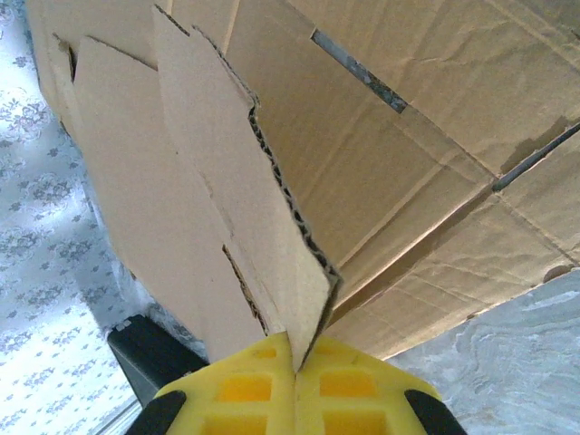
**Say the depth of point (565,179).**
13.3 cm.

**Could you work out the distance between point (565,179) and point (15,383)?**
80.0 cm.

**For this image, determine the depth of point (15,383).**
60.1 cm.

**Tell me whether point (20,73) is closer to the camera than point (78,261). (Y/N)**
Y.

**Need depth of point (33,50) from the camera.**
40.1 cm.

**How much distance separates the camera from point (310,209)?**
22.9 cm.

